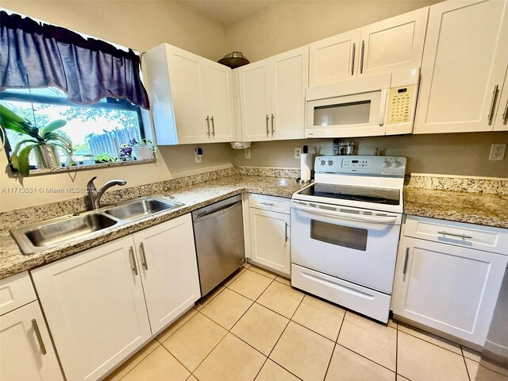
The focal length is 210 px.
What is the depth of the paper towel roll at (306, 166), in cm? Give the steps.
Opposite edges: (305, 153), (305, 182)
True size ≈ 28.9 cm
Apparent size = 182 - 153 = 29 px
Distance from the camera = focal length * true size / apparent size = 210 * 28.9 / 29 = 209.3 cm
